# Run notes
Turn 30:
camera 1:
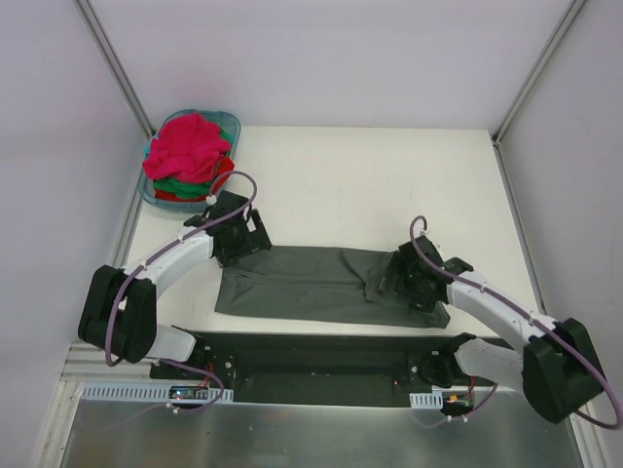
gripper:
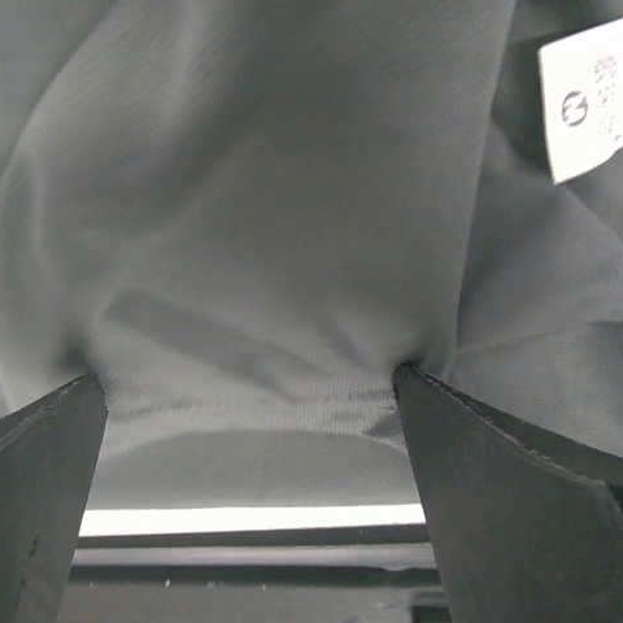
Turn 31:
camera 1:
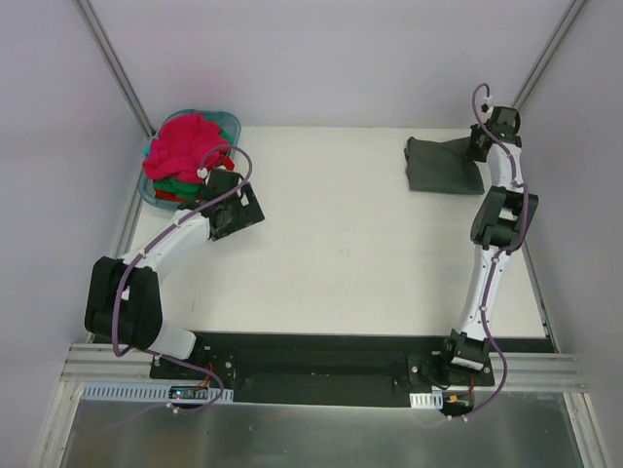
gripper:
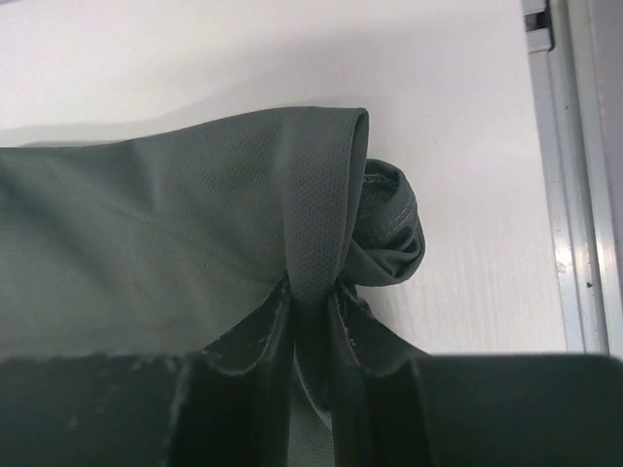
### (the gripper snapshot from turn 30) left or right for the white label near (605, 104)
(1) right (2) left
1

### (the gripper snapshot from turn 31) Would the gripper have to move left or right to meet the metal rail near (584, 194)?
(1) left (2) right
2

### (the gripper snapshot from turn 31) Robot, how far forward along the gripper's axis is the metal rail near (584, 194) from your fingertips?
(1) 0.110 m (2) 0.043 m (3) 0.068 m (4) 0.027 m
3

